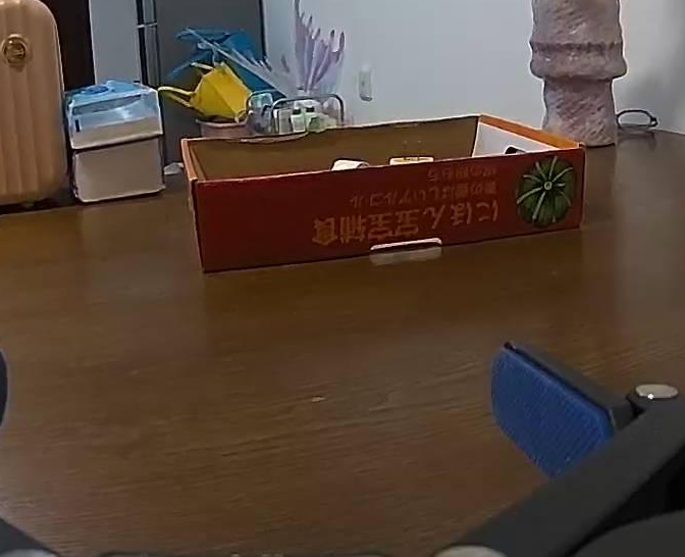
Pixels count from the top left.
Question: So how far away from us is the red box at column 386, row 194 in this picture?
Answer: Around 57.9 centimeters.

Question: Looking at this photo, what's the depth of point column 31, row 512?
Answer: Depth: 28.5 centimeters.

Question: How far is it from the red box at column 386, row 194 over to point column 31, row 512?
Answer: About 37.2 centimeters apart.

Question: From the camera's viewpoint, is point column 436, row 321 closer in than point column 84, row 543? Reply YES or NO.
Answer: NO

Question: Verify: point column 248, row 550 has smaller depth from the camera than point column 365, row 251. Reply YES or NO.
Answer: YES

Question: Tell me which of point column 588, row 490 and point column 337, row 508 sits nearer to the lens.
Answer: Point column 588, row 490 is closer.

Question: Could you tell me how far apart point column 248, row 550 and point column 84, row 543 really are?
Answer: ~6.3 centimeters

